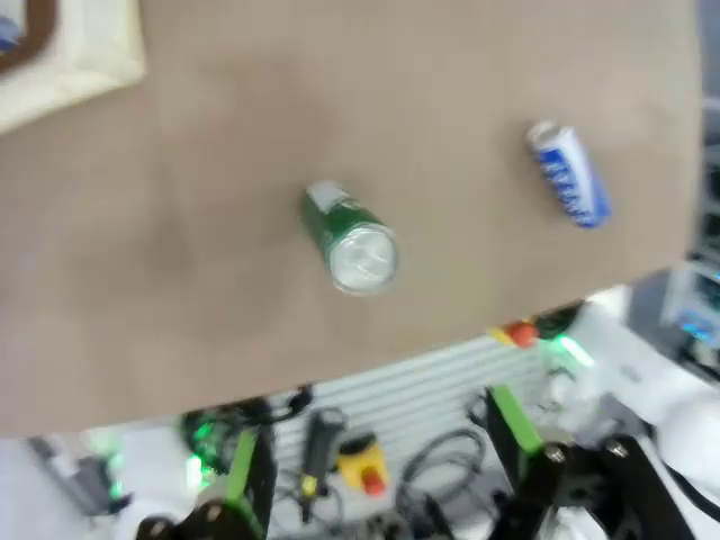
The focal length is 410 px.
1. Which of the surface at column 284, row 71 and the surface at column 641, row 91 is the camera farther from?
I'd go with the surface at column 641, row 91.
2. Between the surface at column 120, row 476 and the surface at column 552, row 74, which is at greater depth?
That's the surface at column 120, row 476.
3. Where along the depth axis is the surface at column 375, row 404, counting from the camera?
I'd say 720 millimetres.
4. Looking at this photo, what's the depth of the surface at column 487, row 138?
It's about 419 millimetres away.
